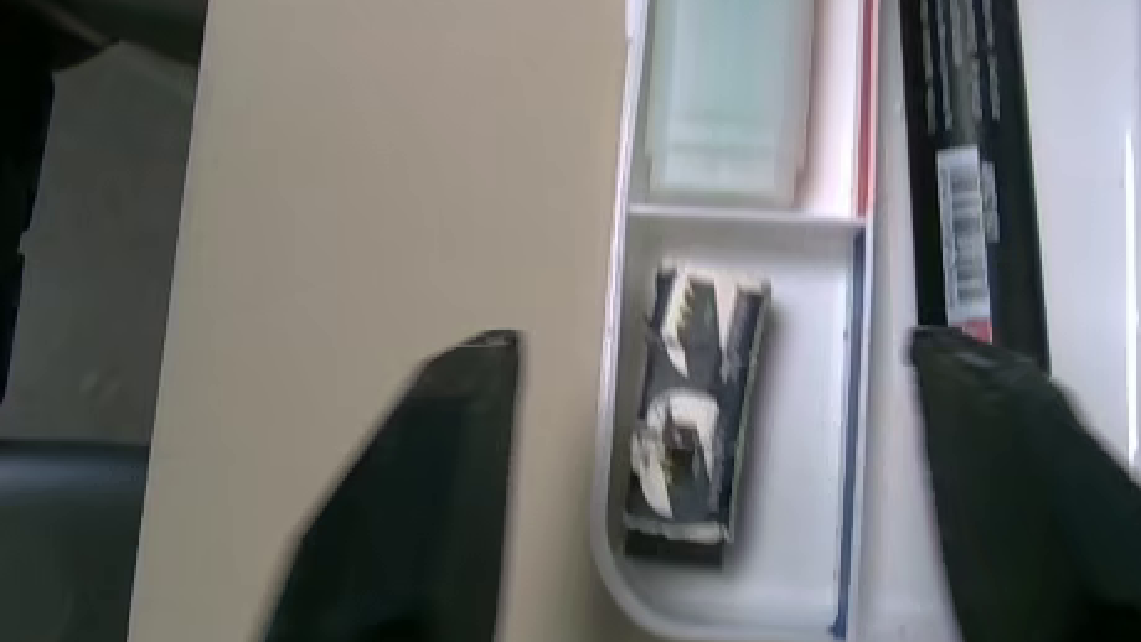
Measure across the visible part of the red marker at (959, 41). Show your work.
Real span ≈ 1.7 cm
Edges: (903, 46), (1017, 36)
Apparent span = √((1017 - 903)² + (46 - 36)²) = 114 px
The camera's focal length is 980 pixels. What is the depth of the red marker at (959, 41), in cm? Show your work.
Distance from the camera = focal length × real span / apparent span = 980 × 1.7 / 114 = 14.6 cm
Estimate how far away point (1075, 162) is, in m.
0.15
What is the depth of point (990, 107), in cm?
14.5
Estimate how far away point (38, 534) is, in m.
0.30
